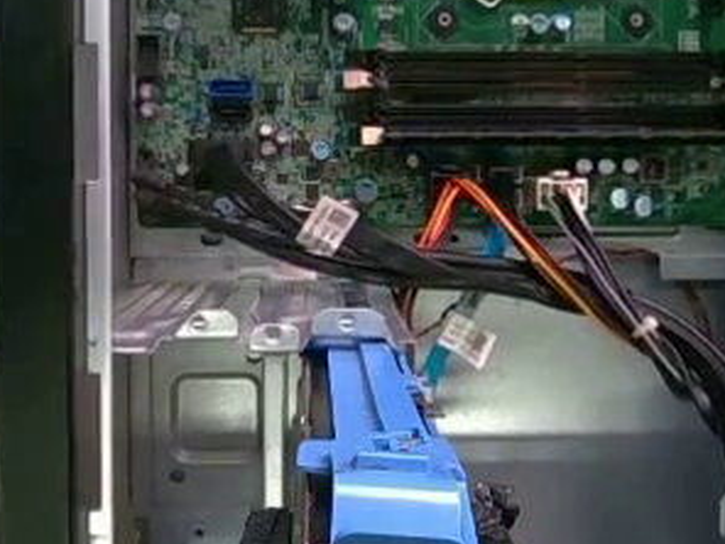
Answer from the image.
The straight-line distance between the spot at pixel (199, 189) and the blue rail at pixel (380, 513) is 0.253 metres.
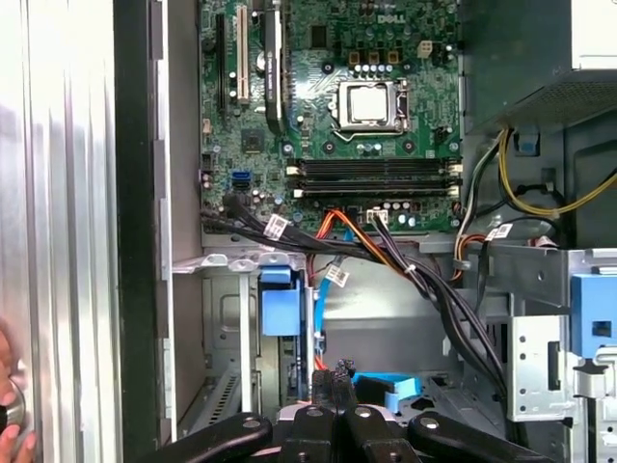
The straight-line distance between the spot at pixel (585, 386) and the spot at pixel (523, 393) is 0.036 metres.
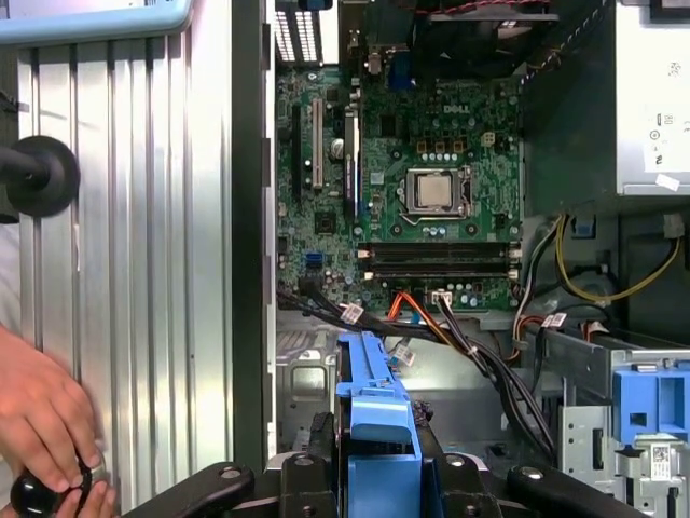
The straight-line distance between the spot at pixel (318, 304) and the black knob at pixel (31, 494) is 0.327 metres.
